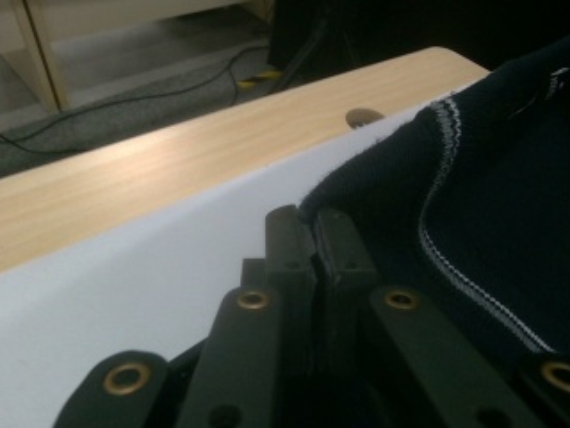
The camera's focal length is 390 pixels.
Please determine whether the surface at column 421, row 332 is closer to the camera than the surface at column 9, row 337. yep
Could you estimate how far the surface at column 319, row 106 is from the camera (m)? 0.412 m
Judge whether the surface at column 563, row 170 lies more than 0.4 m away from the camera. nope
